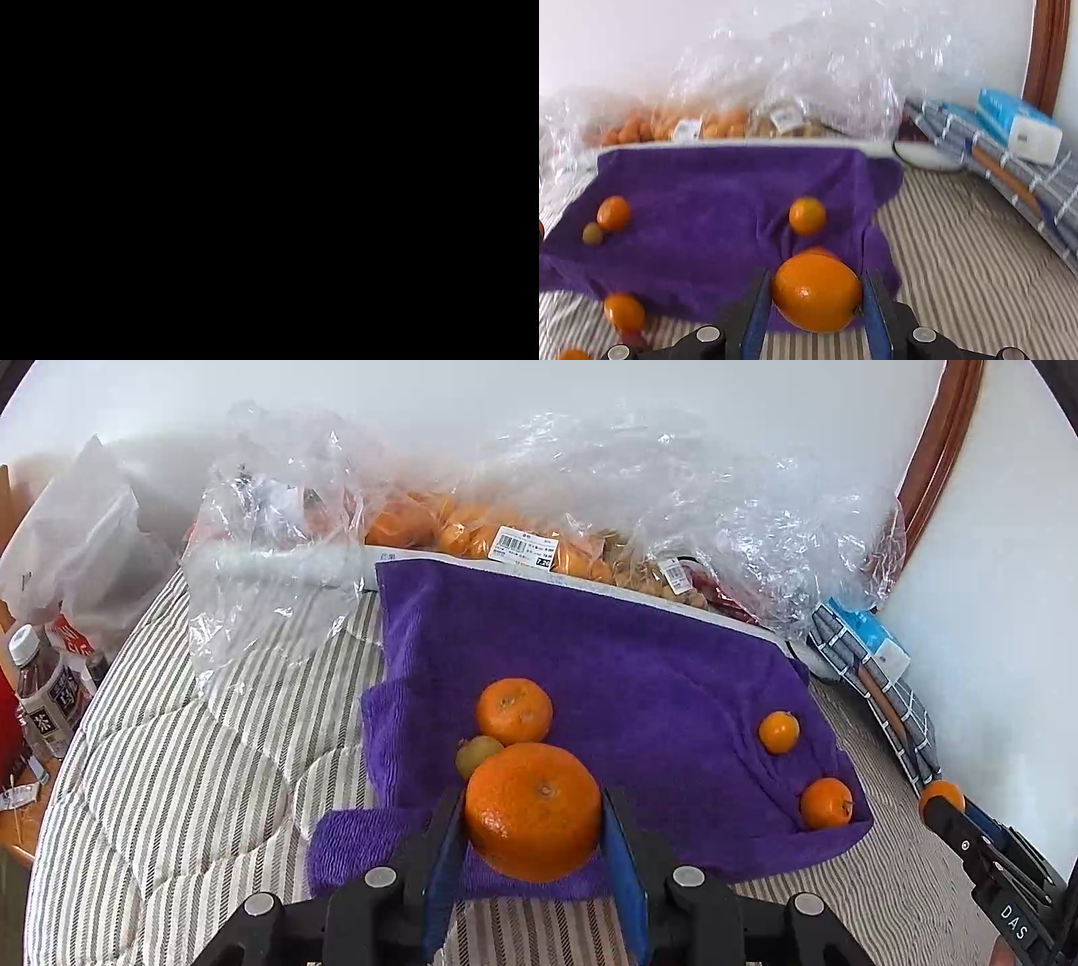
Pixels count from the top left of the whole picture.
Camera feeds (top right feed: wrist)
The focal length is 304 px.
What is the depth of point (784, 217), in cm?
28.6
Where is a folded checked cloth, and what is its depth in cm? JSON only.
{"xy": [1051, 191], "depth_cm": 23.8}
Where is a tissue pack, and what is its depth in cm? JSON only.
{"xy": [1019, 124], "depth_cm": 31.3}
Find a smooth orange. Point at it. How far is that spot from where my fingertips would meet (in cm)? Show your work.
Where the fingertips would meet: pixel (818, 283), depth ≈ 12.9 cm
Smooth orange: pixel (816, 292), depth ≈ 10.4 cm
Ahead = object depth - fingertip depth = 10.4 - 12.9 = -2.5 cm
Right of the fingertips ≈ -0.1 cm
Down from the fingertips ≈ -0.4 cm
Distance = √(ahead² + right² + down²) = √((-2.5)² + (-0.1)² + (-0.4)²) = 2.5 cm
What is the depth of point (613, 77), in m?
0.451
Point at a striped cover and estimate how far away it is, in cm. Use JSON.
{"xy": [1006, 308], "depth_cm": 20.6}
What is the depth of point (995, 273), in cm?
23.7
